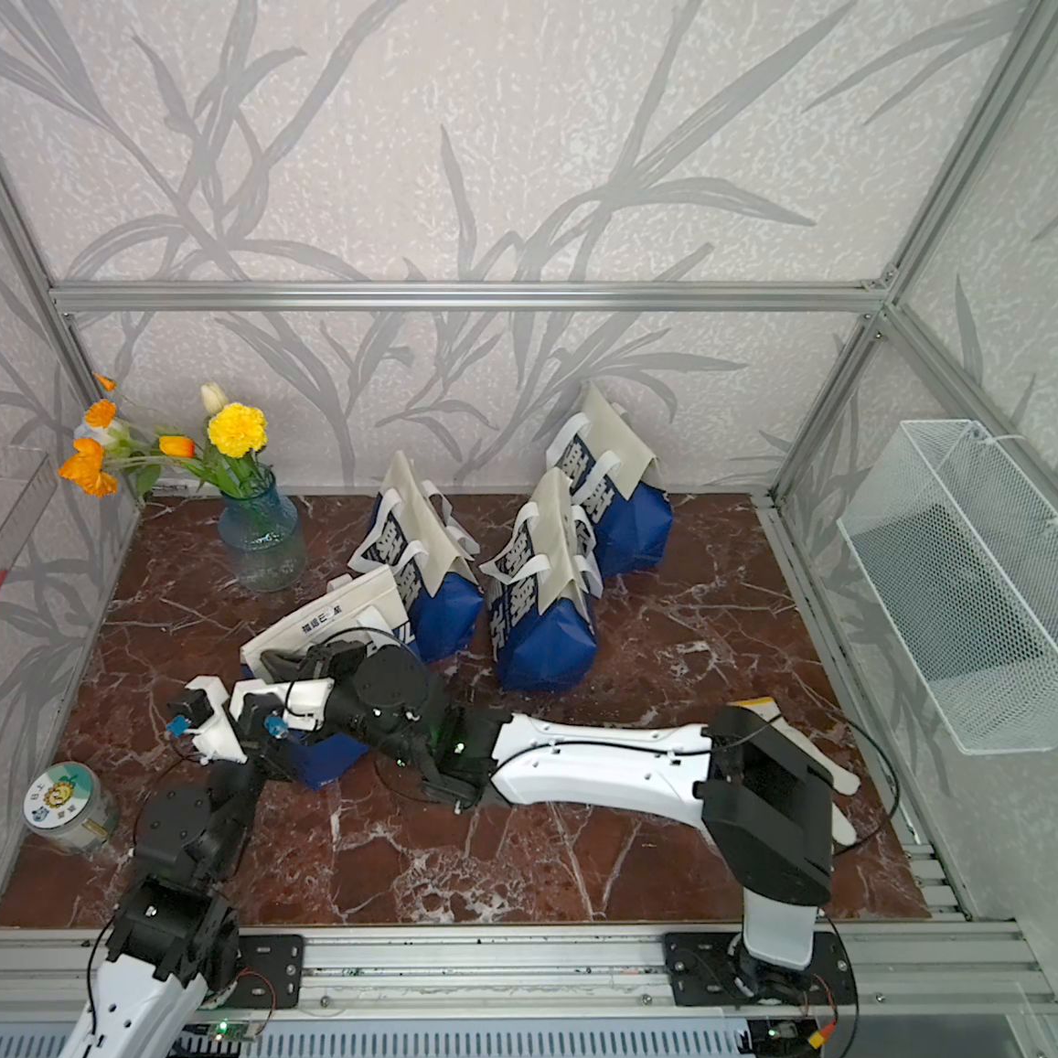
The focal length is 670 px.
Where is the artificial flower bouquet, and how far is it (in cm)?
(103, 445), 92.3 cm
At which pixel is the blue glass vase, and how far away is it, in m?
(261, 542), 1.010 m
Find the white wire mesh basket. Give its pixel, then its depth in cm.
(952, 600), 107.1 cm
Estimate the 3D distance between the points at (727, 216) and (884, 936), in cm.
91.9
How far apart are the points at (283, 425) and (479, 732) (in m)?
0.740
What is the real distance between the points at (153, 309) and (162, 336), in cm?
4.3
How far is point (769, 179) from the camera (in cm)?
86.5
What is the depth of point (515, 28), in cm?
74.3
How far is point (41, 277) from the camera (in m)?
0.926
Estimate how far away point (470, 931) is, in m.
0.786
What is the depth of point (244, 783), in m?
0.676
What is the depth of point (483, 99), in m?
0.799
